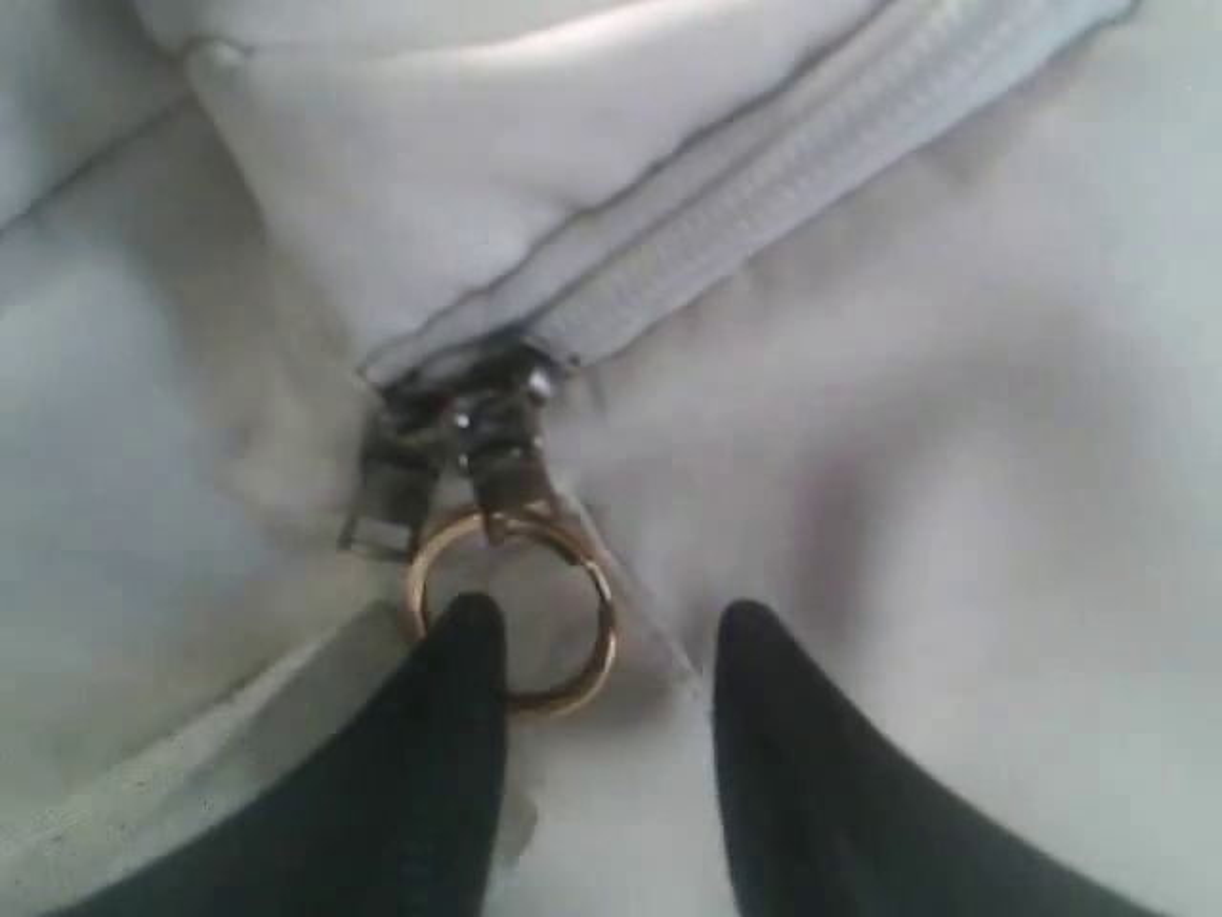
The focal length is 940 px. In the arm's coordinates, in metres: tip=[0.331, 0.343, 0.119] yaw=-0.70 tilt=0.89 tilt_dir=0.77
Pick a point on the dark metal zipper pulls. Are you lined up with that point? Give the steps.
Dark metal zipper pulls: pixel (449, 447)
Going straight down, the gripper lands at: (586, 701)
Gap right in the image ≈ -0.022 m
Gap up in the image ≈ 0.031 m
Image right, in the arm's axes = (cos(yaw), sin(yaw)) = (cos(-0.70), sin(-0.70)) = (0.765, -0.644)
Image up, in the arm's axes = (-sin(yaw), cos(yaw)) = (0.644, 0.765)
Move = gap right × image right + gap up × image up = -0.022 × (0.765, -0.644) + 0.031 × (0.644, 0.765) = (0.003, 0.038) m
New position = tip + move = (0.331, 0.343) + (0.003, 0.038) = (0.334, 0.381) m
Distance to move = √(0.003² + 0.038²) = 0.038 m
Lined up (within 0.02 m)? 0.038 ≥ 0.02, so no
